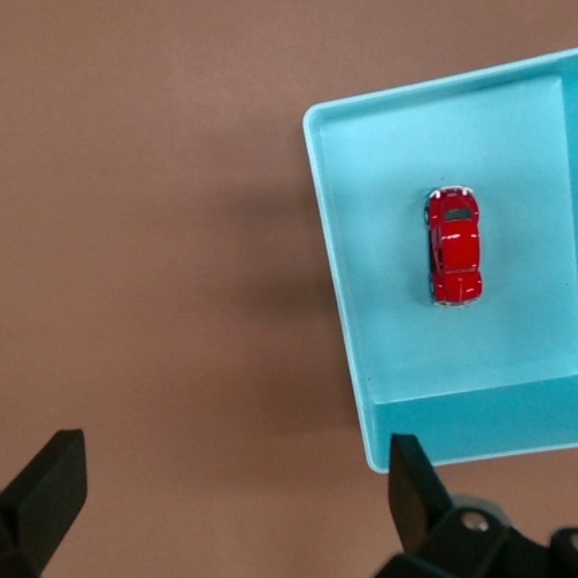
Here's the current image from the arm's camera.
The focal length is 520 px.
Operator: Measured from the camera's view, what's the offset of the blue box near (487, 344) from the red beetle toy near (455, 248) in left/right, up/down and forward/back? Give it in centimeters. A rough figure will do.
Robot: Right: 5 centimeters; down: 10 centimeters; forward: 6 centimeters
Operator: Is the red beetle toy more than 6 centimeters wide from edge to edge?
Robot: No
